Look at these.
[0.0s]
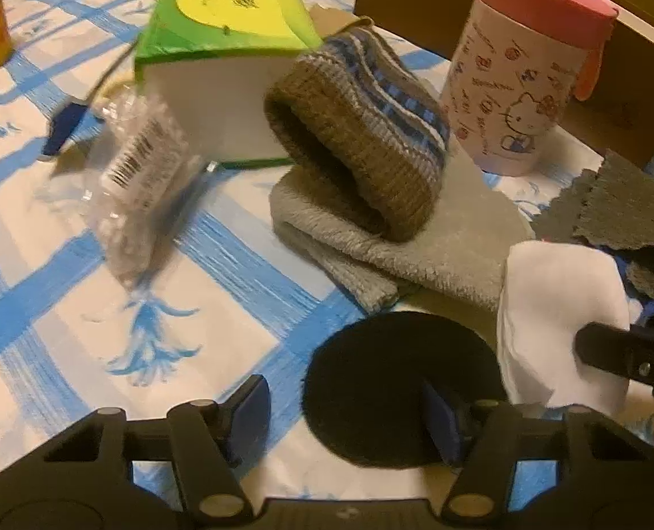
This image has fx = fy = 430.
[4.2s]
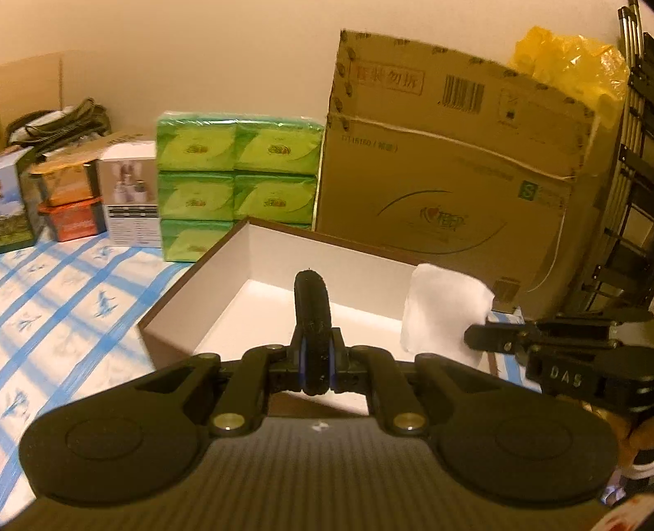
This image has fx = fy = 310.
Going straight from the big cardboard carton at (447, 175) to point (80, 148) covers 1163 mm.
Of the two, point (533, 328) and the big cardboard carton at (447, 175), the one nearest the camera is point (533, 328).
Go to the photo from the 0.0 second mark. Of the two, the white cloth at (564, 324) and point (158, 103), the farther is point (158, 103).
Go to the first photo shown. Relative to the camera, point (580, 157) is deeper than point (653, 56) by 77 mm.
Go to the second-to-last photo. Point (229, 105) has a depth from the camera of 211 mm.
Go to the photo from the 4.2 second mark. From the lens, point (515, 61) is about 584 mm away.
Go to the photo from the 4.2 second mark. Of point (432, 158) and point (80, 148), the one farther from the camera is point (80, 148).
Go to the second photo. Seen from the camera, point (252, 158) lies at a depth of 447 mm.
